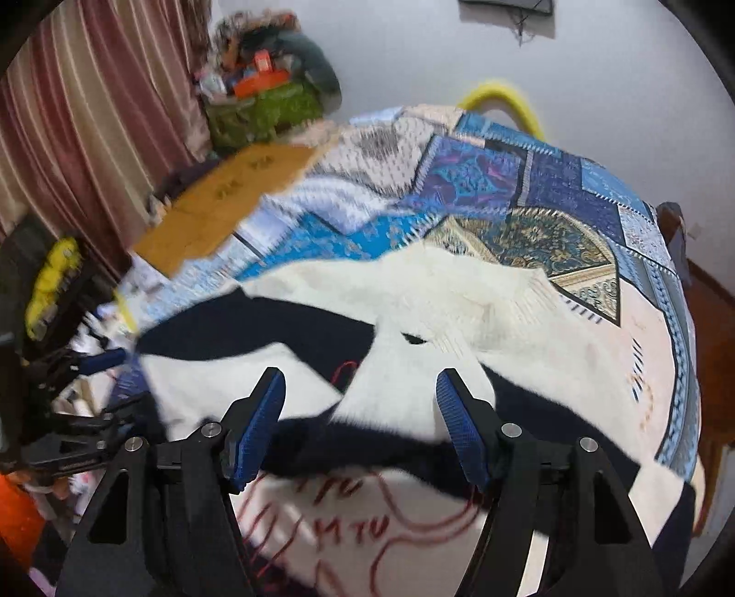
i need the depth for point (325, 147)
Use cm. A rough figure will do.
61 cm
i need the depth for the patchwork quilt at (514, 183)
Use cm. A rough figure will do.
43 cm
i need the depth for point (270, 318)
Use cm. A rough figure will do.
27 cm
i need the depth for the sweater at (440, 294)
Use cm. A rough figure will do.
24 cm
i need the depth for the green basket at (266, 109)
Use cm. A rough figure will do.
110 cm
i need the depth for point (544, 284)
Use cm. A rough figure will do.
20 cm
